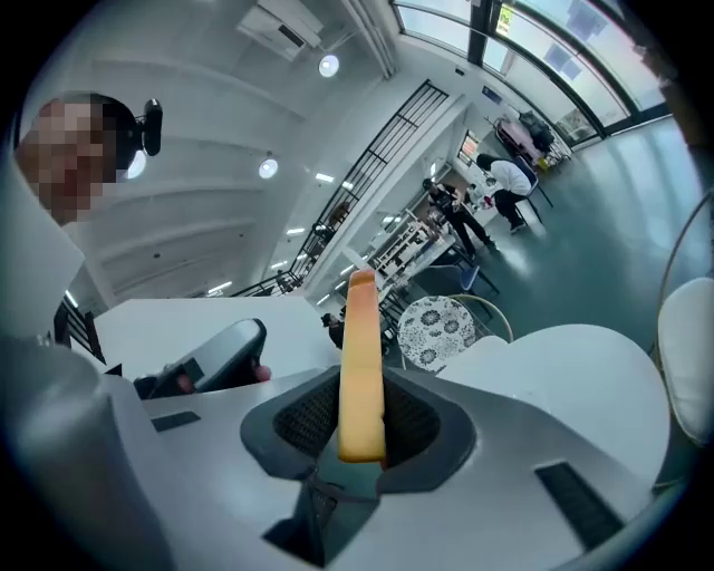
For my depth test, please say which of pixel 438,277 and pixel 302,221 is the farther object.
pixel 302,221
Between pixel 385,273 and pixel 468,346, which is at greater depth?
pixel 385,273
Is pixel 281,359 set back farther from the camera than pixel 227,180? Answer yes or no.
no
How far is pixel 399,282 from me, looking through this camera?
about 14.4 feet
